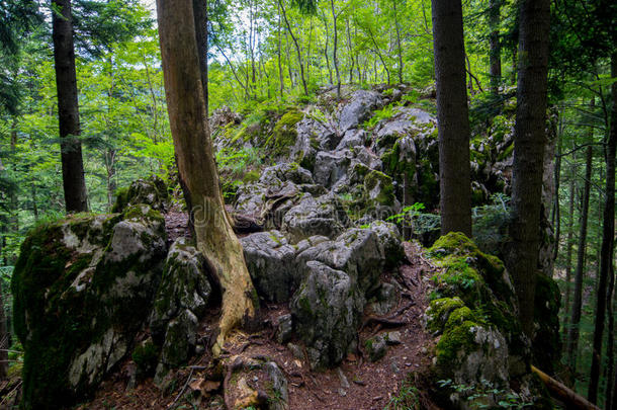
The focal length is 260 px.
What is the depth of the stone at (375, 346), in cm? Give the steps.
Endpoints: (376, 335), (376, 361)
Actual size ≈ 31.7 cm
Size in the image = 361 − 335 = 26 px
Depth = focal length × actual size ÷ size in the image = 260 × 31.7 ÷ 26 = 317.0 cm
